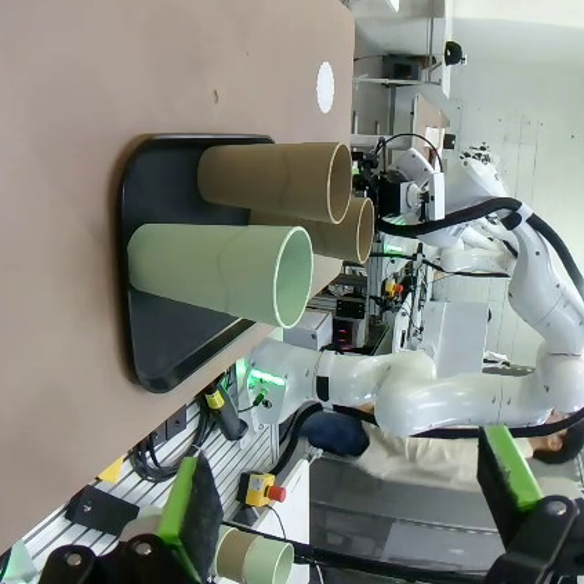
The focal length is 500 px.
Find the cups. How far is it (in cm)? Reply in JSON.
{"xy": [222, 274], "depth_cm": 38.7}
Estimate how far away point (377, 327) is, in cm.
299.8
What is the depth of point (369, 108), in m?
4.185
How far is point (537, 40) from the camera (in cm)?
398.9
